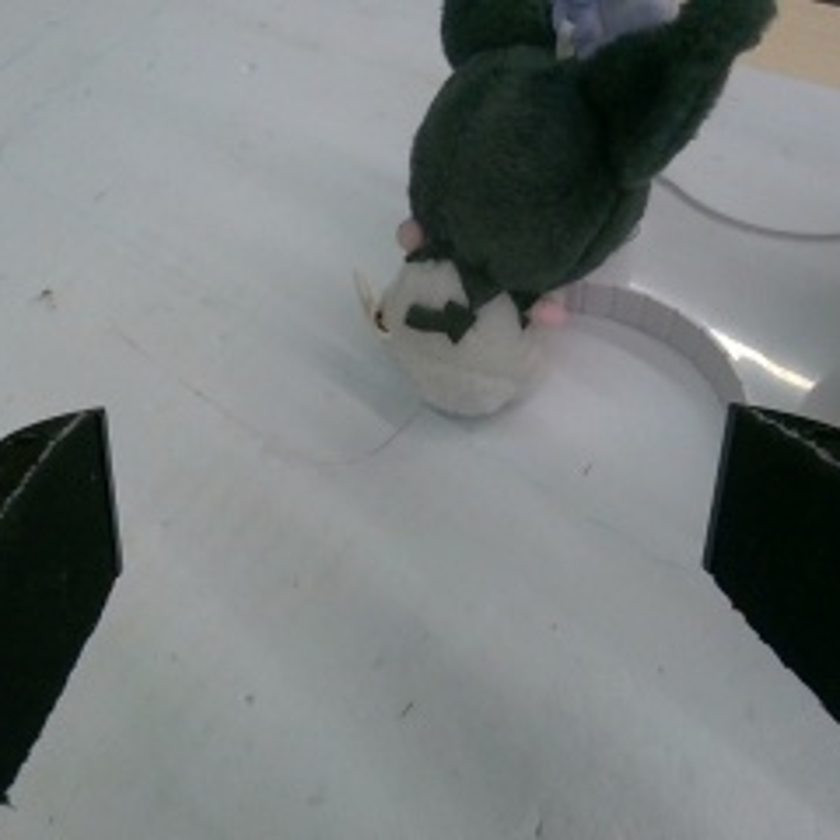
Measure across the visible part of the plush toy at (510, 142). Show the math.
Physical size ≈ 5.9 cm
Edges: (438, 96), (635, 224)
Size in pixels = √((635 − 438)² + (224 − 96)²) = 235 px
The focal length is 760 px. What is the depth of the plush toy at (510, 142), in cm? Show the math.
Depth = focal length × physical size / size in pixels = 760 × 5.9 / 235 = 19.1 cm
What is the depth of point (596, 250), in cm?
19.3
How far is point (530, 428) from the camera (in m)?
0.241
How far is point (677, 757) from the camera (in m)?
0.186
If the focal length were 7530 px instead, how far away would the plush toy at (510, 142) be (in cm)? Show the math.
Depth = focal length × physical size / size in pixels = 7530 × 5.9 / 235 = 189.1 cm
